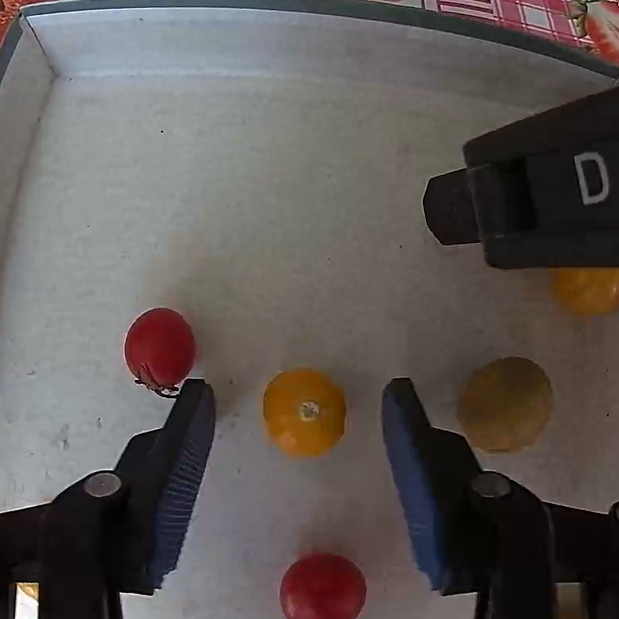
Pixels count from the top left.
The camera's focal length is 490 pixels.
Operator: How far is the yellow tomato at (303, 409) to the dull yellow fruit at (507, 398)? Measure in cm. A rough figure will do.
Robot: about 5 cm
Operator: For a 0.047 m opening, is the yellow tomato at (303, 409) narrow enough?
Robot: yep
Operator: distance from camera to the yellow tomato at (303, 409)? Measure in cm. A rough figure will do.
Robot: about 11 cm
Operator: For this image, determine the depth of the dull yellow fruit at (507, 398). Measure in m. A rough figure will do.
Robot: about 0.11 m
